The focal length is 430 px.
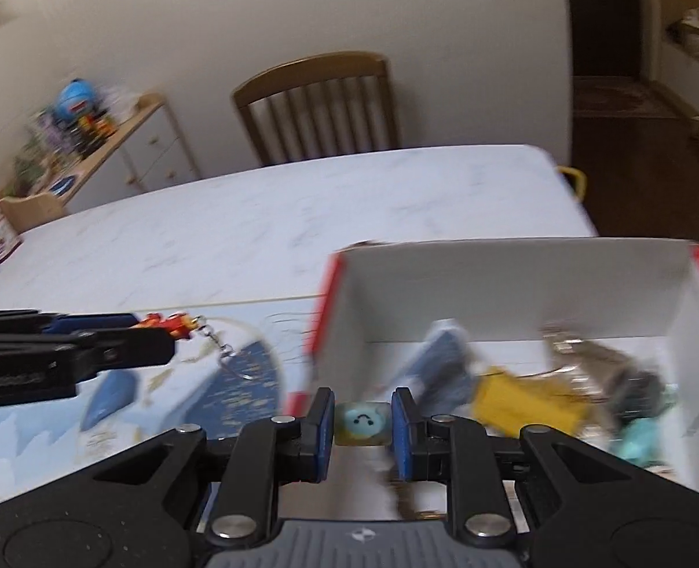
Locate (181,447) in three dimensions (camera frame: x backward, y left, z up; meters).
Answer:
(-0.082, 0.036, -0.034)

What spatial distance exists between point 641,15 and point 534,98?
1.993 meters

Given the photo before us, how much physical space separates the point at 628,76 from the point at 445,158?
9.201 feet

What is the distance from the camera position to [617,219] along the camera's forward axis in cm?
146.6

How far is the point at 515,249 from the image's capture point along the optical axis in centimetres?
28.9

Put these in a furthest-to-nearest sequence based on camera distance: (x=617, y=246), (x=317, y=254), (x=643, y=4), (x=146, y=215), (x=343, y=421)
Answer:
(x=643, y=4) → (x=146, y=215) → (x=317, y=254) → (x=617, y=246) → (x=343, y=421)

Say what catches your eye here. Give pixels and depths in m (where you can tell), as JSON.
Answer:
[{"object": "keychain", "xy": [171, 325]}, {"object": "yellow packet", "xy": [522, 402], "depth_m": 0.257}, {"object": "blue patterned mat", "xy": [129, 402], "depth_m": 0.409}]

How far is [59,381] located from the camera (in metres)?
0.131

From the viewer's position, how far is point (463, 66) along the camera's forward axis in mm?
1133

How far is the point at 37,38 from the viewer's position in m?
1.011

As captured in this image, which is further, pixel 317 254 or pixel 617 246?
pixel 317 254

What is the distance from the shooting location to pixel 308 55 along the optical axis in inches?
45.32

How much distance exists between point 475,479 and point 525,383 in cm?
22.6

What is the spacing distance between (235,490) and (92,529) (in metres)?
0.026

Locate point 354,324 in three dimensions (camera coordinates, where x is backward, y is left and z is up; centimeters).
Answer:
(-34.8, -0.4, -3.3)

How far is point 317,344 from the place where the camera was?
26.8 cm

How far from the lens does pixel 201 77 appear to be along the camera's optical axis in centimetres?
121.2

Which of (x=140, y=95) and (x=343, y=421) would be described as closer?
(x=343, y=421)
